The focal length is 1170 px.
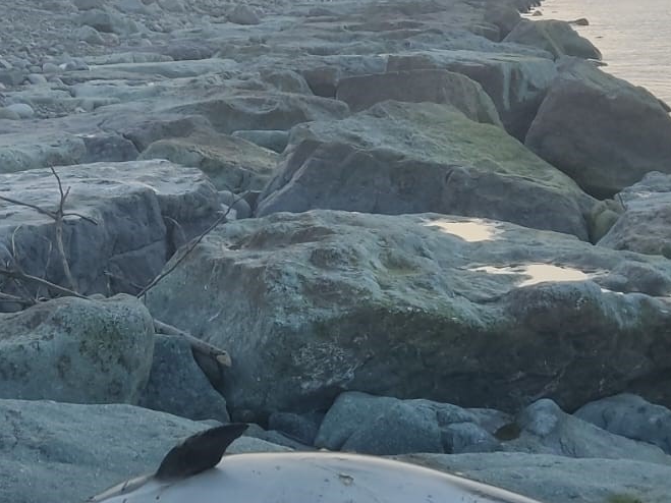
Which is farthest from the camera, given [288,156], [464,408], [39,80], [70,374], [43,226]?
[39,80]

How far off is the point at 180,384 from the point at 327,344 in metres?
0.60

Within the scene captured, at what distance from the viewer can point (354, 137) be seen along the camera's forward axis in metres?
7.88

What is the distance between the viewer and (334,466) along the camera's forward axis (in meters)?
2.93

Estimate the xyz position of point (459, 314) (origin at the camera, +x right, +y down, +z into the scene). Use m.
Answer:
(0.51, 0.26, 4.86)

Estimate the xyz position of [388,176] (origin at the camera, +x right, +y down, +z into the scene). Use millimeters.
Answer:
(338, -485, 7621)

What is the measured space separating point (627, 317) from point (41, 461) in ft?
9.30

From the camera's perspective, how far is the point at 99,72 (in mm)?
14006

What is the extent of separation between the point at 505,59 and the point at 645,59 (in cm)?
1675

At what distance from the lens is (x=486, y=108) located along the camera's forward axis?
11.3 meters

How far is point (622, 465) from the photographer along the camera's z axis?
12.7 feet

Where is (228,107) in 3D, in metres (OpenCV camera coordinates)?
(-0.96, -1.28, 10.39)

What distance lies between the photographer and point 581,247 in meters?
6.03

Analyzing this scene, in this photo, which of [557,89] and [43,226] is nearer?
[43,226]

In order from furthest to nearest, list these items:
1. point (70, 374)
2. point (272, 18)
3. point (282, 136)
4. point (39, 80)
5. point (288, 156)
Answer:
point (272, 18) → point (39, 80) → point (282, 136) → point (288, 156) → point (70, 374)

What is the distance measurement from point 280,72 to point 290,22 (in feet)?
40.2

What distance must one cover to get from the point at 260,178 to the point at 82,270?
2.28m

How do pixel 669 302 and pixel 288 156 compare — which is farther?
pixel 288 156

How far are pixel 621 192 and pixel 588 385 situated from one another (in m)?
4.47

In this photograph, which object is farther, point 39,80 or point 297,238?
point 39,80

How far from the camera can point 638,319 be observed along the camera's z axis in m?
5.15

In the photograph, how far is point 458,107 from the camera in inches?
424

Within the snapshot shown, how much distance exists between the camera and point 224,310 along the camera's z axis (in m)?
4.95
